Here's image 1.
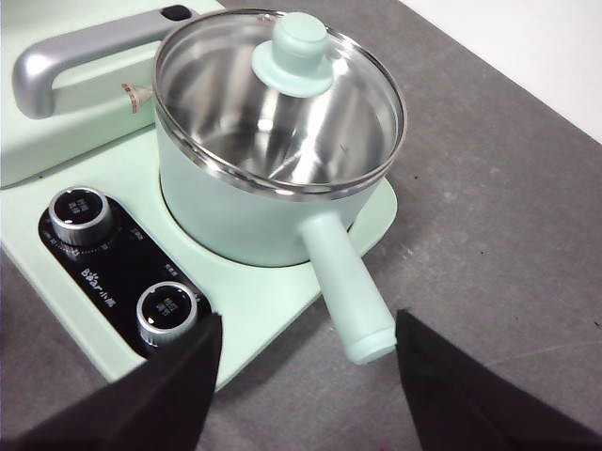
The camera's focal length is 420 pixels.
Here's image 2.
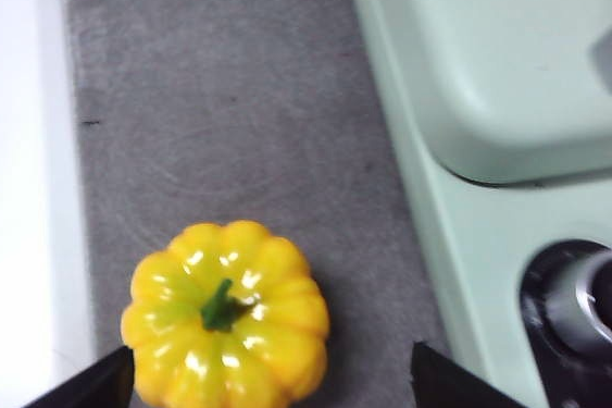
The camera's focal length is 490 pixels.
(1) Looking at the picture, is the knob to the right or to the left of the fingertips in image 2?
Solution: Right.
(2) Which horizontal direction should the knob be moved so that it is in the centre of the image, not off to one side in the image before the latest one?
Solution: Right.
